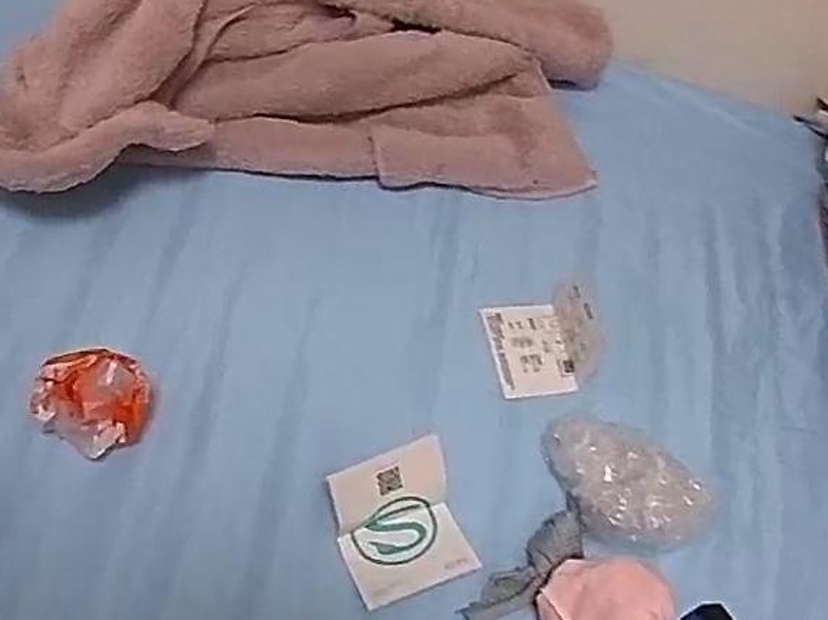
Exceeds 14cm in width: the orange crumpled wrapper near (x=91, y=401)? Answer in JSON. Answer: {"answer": false}
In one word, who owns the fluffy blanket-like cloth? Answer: Unknown
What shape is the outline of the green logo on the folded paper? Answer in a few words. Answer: Roughly a circle
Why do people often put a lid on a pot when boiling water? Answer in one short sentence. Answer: A lid traps heat so the water boils faster.
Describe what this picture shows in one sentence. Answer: A fluffy pinkish-brown cloth lies on a blue sheet-like surface with a crumpled orange wrapper, printed papers, crinkled clear plastic and some small pieces of fabric.
